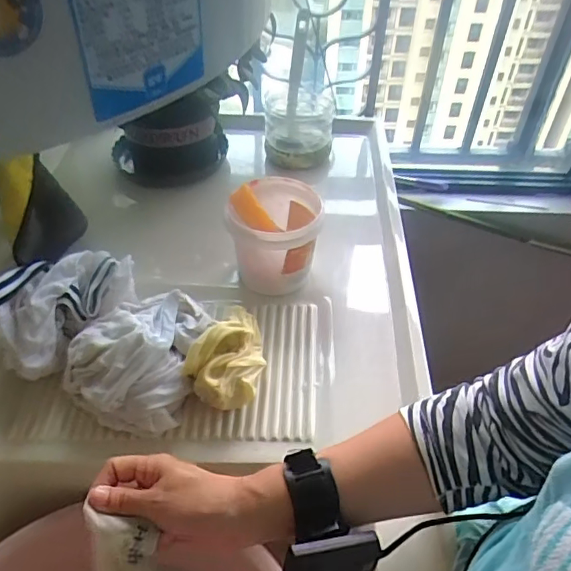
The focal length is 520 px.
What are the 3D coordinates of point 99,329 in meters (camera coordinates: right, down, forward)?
(-0.198, 0.047, 0.551)

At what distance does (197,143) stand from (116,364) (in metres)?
0.431

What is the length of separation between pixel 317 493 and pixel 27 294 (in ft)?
1.284

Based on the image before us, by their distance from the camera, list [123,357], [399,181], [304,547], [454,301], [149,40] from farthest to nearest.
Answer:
[454,301] > [399,181] > [123,357] > [304,547] > [149,40]

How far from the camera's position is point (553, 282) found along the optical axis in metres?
1.256

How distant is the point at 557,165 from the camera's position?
1220 millimetres

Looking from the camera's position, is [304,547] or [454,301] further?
[454,301]

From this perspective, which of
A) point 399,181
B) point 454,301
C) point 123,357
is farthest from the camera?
point 454,301

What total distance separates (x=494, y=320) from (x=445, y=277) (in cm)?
21.0

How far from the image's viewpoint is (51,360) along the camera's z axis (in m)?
0.552

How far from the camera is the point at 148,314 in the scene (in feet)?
1.850

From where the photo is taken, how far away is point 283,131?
2.812 feet

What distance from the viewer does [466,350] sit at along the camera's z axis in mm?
1399

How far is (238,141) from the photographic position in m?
1.042

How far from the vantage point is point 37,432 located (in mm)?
552

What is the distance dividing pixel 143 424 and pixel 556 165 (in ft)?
3.714

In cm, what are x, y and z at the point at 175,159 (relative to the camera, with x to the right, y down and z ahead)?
(-17.2, -19.8, 81.4)

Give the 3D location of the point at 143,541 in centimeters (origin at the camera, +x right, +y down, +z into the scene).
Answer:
(-10.5, 18.9, 38.3)

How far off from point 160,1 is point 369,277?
4.145 ft

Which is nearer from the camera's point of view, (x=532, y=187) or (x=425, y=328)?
(x=532, y=187)

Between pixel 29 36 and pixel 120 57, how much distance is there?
4.0 cm

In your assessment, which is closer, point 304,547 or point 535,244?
point 304,547

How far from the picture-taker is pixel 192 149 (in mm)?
816
